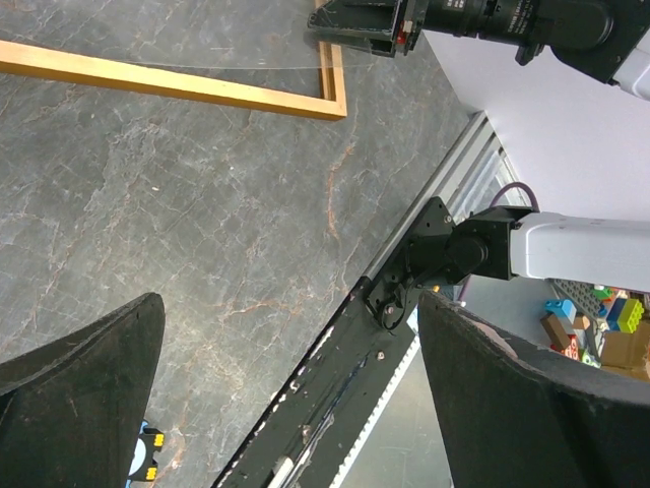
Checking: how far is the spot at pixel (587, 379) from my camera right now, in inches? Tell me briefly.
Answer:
The camera sees the spot at pixel (587, 379) at a depth of 3.0 inches.
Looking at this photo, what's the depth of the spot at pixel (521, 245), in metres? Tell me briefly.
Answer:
The spot at pixel (521, 245) has a depth from the camera of 0.442 metres.
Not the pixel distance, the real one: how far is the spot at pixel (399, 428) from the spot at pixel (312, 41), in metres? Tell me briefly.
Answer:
From the spot at pixel (399, 428) to the spot at pixel (312, 41) it is 0.466 metres.
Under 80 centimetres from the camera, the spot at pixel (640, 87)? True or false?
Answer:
true
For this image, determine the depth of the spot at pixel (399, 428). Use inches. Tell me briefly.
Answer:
The z-distance from the camera to the spot at pixel (399, 428) is 21.2 inches.
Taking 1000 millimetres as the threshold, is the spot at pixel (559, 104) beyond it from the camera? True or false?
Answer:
false
